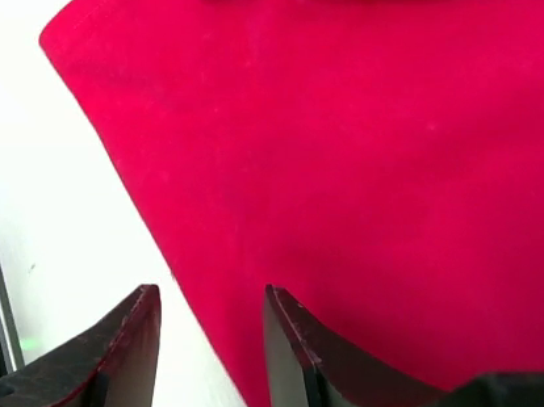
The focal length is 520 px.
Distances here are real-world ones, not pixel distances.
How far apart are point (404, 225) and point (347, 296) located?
0.03 meters

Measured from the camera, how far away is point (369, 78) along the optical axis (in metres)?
0.17

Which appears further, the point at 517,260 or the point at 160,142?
the point at 160,142

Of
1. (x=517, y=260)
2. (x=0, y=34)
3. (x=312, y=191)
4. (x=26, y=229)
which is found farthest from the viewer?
(x=0, y=34)

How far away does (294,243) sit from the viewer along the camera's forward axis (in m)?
0.18

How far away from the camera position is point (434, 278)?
15.2cm

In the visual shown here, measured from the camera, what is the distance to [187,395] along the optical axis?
0.21 m

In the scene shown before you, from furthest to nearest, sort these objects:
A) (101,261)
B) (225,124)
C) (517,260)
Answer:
1. (101,261)
2. (225,124)
3. (517,260)

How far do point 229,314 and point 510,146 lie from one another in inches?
4.33

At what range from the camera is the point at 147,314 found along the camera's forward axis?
0.390 feet

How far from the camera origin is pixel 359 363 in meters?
0.09

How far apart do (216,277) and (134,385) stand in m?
0.10

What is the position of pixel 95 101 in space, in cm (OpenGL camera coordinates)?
(-8.9, 5.1, -25.4)

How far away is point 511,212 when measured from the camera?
5.61 inches

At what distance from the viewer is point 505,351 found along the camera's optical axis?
0.459 feet

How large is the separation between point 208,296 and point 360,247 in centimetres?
6.8

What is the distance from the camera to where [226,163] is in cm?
20.2

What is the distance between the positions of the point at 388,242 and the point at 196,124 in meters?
0.10

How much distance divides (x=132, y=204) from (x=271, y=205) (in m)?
0.08

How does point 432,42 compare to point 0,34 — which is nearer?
point 432,42

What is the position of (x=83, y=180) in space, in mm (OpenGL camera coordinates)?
(-98, 12, -261)

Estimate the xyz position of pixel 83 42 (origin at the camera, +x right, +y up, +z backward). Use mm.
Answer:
(-97, 83, -259)

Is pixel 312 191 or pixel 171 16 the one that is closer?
pixel 312 191
